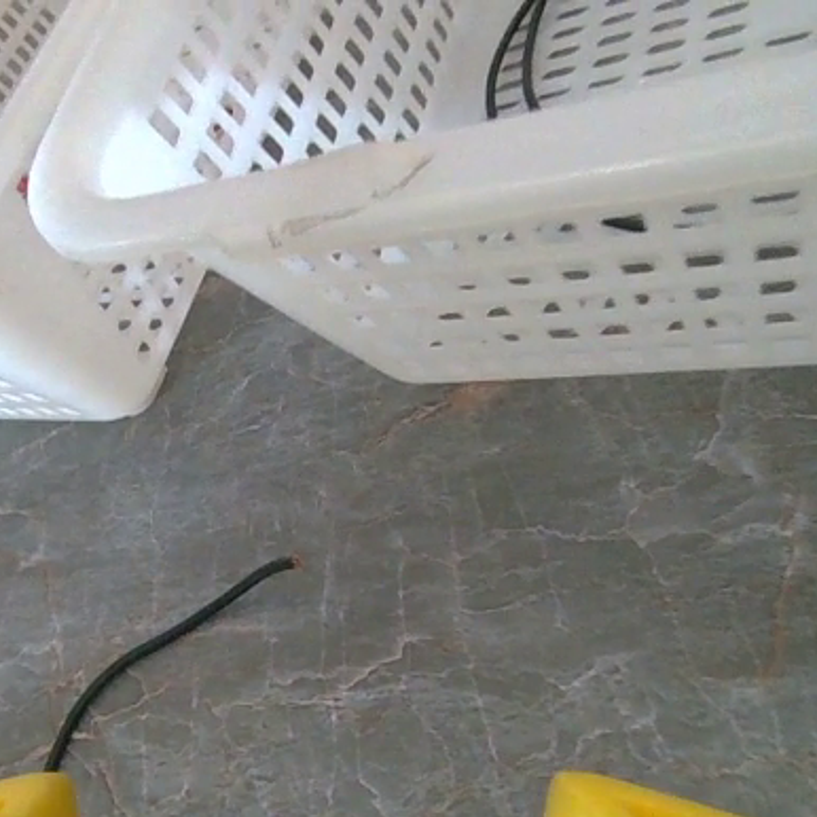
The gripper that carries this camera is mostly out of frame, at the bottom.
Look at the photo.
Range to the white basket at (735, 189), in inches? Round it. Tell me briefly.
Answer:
Looks like 4 in.
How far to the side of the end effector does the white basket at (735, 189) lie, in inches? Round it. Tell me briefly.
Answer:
2 in right or so.
